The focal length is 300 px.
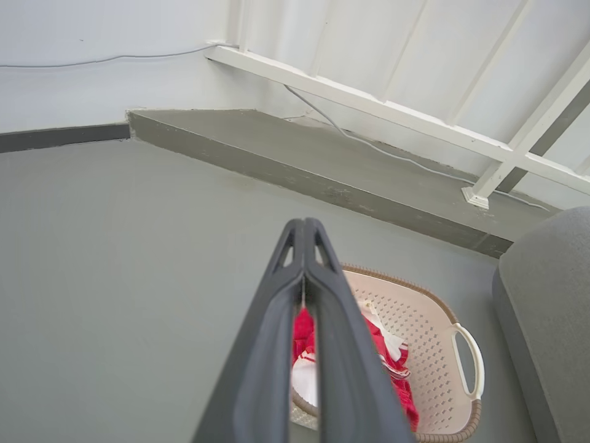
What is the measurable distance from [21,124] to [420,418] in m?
0.969

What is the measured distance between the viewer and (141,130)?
2.538 ft

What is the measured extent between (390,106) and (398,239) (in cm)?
34.7

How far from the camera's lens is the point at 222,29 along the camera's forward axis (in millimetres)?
714

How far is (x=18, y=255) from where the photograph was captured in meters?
0.498

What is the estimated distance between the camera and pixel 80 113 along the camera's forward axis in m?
0.682

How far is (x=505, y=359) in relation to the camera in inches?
24.38

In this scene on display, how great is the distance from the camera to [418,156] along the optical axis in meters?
1.029

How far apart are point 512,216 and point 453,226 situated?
259 mm

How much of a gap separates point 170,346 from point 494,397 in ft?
1.920

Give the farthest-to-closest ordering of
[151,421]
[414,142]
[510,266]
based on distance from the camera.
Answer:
[414,142]
[510,266]
[151,421]

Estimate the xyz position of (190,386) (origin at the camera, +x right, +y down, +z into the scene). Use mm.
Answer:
(-155, 243, 444)

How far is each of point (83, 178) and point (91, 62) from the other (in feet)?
0.830

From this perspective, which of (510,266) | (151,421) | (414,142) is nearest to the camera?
(151,421)

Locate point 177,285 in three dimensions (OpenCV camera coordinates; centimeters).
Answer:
(-21.4, 11.5, 54.6)

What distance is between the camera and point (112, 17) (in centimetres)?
57.8

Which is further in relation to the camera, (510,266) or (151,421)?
(510,266)

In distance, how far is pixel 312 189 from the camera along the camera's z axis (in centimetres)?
81.0

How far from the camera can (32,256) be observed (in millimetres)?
505

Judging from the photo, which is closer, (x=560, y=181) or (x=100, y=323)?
(x=100, y=323)

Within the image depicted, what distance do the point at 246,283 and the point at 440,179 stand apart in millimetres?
716

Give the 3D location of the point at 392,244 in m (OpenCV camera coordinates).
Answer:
(0.252, 0.058, 0.782)
